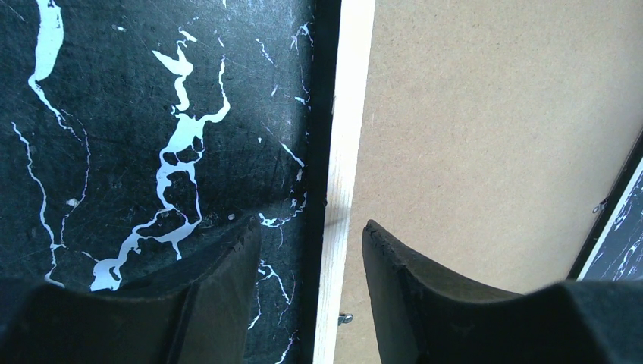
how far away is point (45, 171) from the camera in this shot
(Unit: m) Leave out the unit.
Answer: 0.113
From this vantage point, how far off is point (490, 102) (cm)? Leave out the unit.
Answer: 18.4
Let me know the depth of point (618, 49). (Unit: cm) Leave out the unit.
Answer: 21.0
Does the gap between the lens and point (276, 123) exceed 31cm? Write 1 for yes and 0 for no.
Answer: 0
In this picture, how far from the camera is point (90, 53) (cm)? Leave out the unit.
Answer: 10.5
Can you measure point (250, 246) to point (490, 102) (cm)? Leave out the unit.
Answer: 15.4
